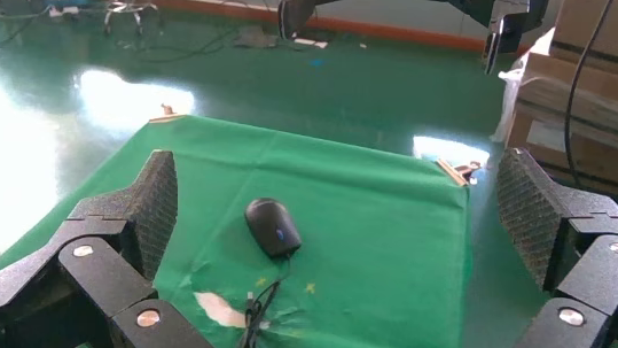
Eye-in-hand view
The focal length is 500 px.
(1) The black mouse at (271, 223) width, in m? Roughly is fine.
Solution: 0.06 metres
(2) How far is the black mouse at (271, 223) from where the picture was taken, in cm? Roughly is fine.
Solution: 69 centimetres
